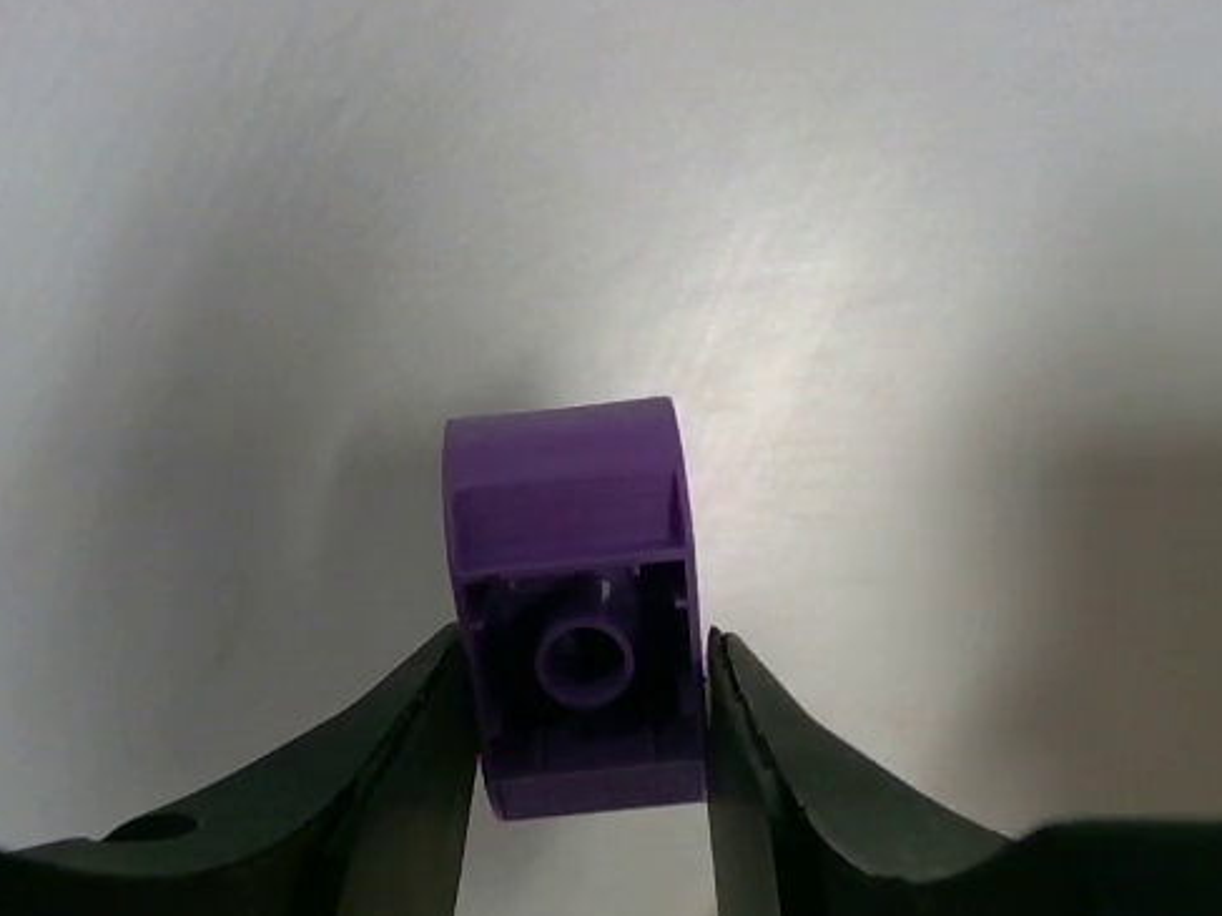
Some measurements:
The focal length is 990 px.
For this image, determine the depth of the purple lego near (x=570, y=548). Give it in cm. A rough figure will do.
12 cm.

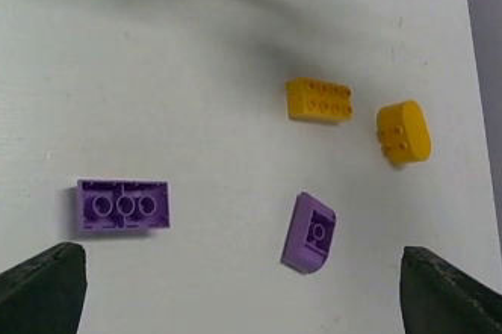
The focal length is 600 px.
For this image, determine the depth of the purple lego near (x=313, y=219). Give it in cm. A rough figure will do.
51 cm.

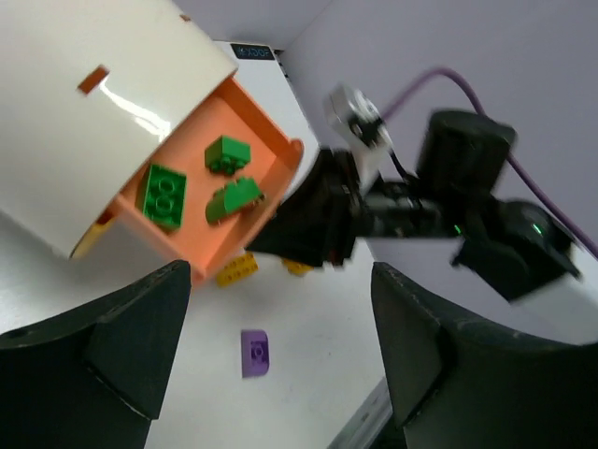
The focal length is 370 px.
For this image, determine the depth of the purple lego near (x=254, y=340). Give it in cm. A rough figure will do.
50 cm.

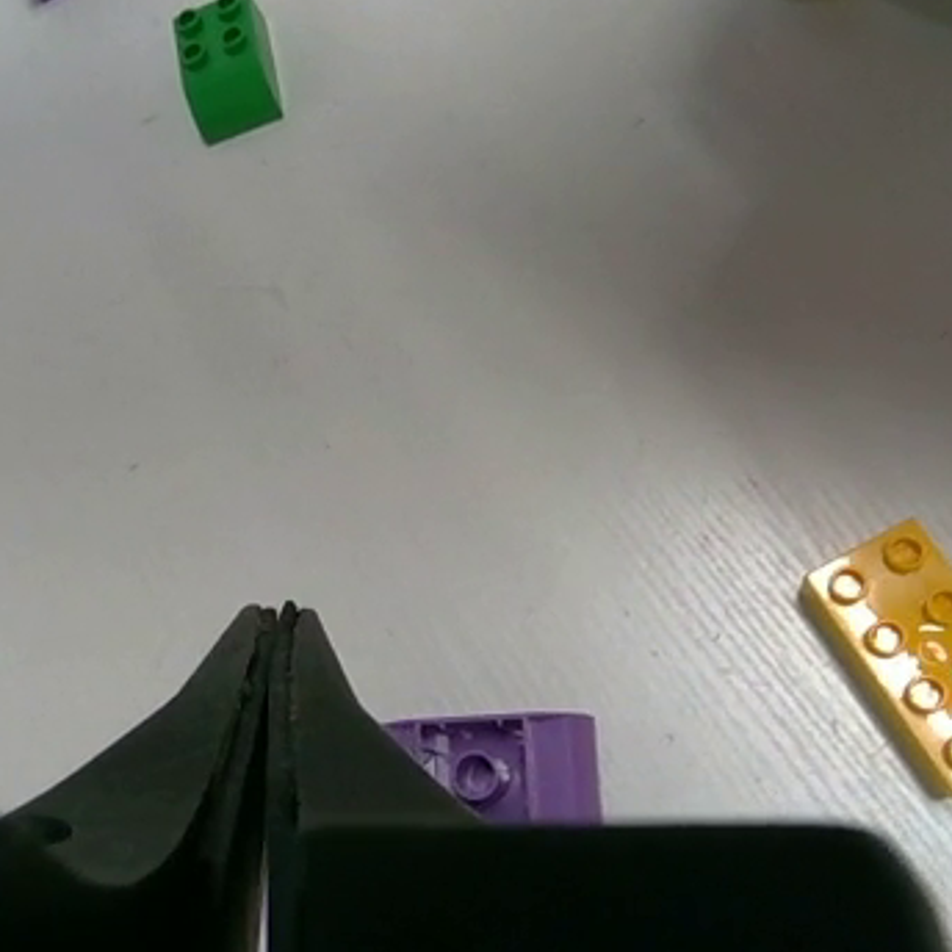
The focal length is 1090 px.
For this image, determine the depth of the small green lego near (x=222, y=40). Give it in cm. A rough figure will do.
40 cm.

